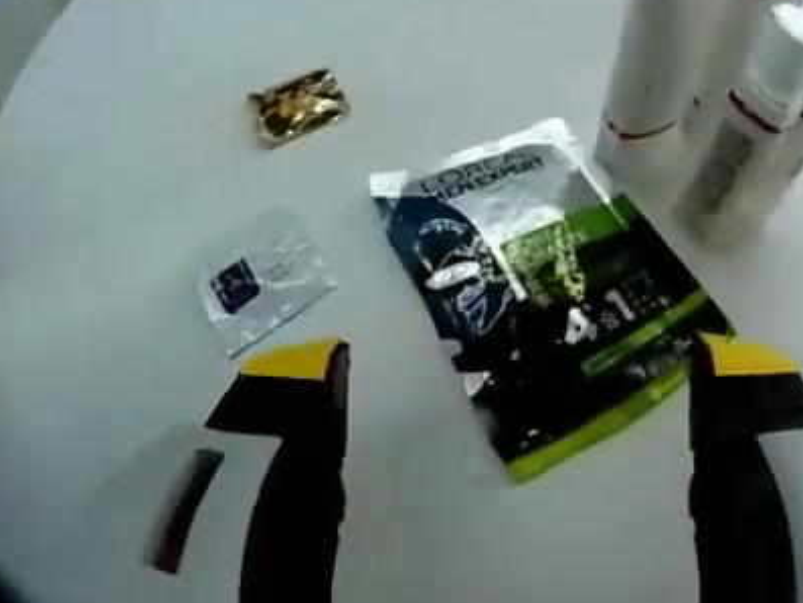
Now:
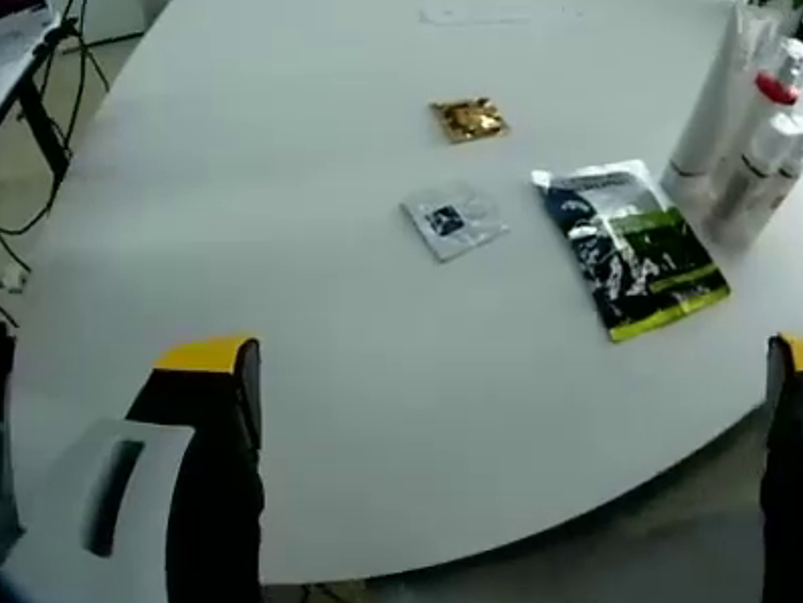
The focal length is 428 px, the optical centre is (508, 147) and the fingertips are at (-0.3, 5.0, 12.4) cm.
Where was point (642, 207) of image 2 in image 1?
[564, 205]
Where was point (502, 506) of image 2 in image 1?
out of view
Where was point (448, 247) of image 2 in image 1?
[238, 333]
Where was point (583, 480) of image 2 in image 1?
out of view
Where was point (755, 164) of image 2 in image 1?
[757, 109]
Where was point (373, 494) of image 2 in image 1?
out of view
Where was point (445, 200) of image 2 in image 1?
[239, 251]
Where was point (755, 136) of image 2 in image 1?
[752, 57]
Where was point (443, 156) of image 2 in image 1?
[255, 173]
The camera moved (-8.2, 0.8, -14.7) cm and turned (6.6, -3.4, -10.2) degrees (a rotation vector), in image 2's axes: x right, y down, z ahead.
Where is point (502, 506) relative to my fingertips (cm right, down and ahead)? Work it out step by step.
In image 1: out of view, so can't triangulate
Depth ≈ 16.5 cm
Right of the camera ≈ -0.3 cm
Down from the camera ≈ 18.8 cm
Offset = (right, down, depth) − fingertips = (-0.3, 18.8, 16.5) − (-0.3, 5.0, 12.4) = (0.0, 13.8, 4.1) cm
Between the fingers? no
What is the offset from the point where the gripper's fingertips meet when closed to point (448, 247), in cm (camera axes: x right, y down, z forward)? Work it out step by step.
In image 1: (238, 333)
Lens distortion: too large to triangulate
Depth ≈ 29.4 cm
Right of the camera ≈ -4.2 cm
Down from the camera ≈ 7.1 cm
Offset = (right, down, depth) − fingertips = (-4.2, 7.1, 29.4) − (-0.3, 5.0, 12.4) = (-3.9, 2.1, 17.0) cm
Between the fingers? no
